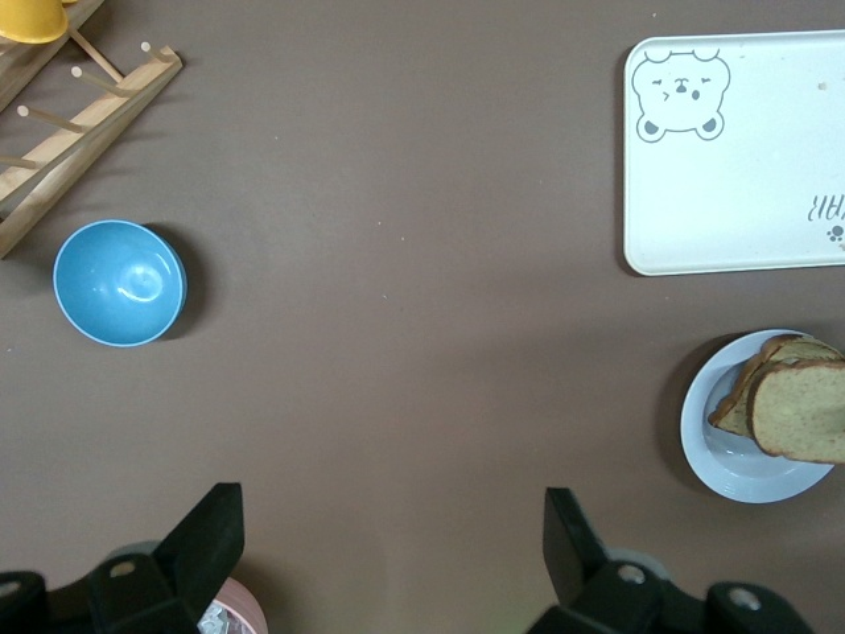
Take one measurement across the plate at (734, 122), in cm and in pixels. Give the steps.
Real span ~ 26.8 cm
Edge pixels: (733, 34), (735, 269)
Span in pixels = sqrt((735 - 733)**2 + (269 - 34)**2) = 235 px
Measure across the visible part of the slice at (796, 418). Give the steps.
Real span ~ 10.9 cm
Edge pixels: (796, 362), (796, 458)
Span in pixels = 458 - 362 = 96 px
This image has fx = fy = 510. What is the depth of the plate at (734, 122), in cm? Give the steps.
Distance = focal length * real span / span in pixels = 510 * 26.8 / 235 = 58.2 cm
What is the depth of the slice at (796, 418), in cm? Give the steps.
Distance = focal length * real span / span in pixels = 510 * 10.9 / 96 = 57.9 cm
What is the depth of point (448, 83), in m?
0.576
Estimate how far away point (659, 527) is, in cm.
66.9
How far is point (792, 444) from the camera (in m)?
0.559
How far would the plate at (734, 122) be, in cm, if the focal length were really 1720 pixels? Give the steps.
Distance = focal length * real span / span in pixels = 1720 * 26.8 / 235 = 196.2 cm
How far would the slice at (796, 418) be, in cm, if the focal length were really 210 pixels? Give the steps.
Distance = focal length * real span / span in pixels = 210 * 10.9 / 96 = 23.8 cm
